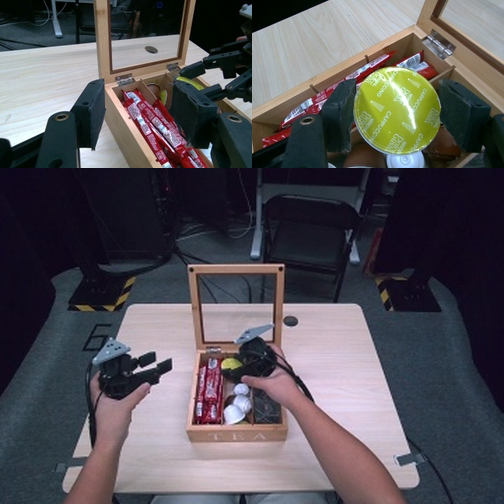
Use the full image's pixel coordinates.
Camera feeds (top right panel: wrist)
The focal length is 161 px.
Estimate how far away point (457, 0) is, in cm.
34.6
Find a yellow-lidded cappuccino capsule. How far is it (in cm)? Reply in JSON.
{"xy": [397, 110], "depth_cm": 8.2}
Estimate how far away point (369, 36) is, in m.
0.315
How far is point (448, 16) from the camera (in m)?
0.321
